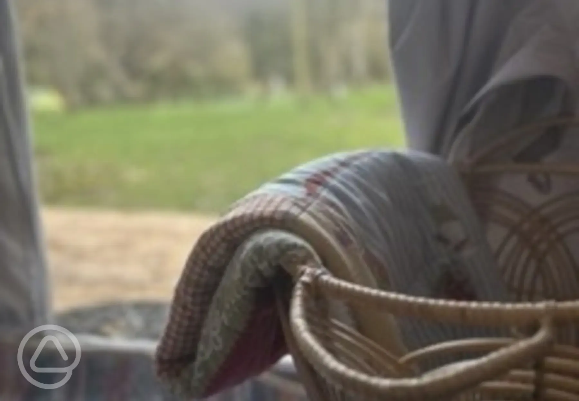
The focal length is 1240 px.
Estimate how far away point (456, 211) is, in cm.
178.3
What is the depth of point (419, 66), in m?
1.882
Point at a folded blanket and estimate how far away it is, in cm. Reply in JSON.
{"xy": [275, 240], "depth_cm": 149.3}
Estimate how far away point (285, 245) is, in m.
1.489
